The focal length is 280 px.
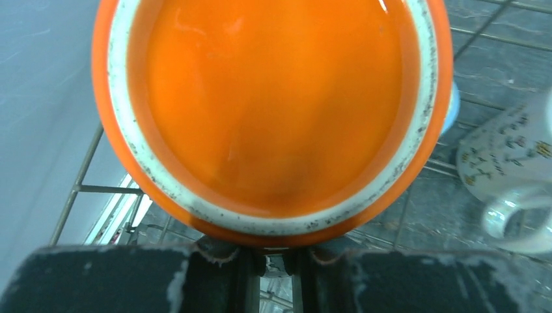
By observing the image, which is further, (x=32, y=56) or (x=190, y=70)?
(x=32, y=56)

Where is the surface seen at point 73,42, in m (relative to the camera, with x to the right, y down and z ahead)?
(-0.189, -0.105, 0.253)

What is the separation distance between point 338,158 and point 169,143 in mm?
51

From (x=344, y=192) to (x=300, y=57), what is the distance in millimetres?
41

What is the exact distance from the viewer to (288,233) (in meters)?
0.079

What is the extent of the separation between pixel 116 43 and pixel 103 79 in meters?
0.010

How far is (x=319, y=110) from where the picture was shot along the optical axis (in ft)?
0.277

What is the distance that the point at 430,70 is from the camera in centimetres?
7.5

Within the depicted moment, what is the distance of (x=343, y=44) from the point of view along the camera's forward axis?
8.1 cm

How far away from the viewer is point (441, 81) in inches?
2.96

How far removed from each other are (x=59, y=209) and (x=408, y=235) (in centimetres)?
41.7

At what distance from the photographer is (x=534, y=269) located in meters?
0.296

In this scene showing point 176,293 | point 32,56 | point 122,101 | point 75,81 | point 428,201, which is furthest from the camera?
point 428,201

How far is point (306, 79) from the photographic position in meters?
0.084

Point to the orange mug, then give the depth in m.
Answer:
(274, 111), 0.085 m

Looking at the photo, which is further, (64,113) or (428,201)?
(428,201)

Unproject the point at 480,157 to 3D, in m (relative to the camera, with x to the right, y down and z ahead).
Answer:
(0.174, 0.000, 0.243)

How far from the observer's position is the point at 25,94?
242 mm
